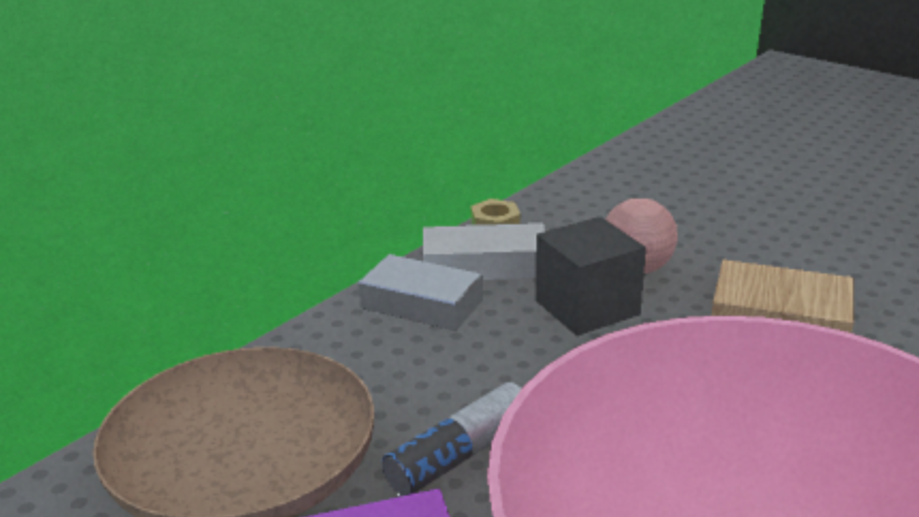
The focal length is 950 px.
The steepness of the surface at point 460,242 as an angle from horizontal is 1 deg.
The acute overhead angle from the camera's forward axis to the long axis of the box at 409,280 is 63 deg.
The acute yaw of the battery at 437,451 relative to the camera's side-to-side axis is 42 deg.
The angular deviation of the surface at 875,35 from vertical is 0 deg.
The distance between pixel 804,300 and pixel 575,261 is 11.6 centimeters.
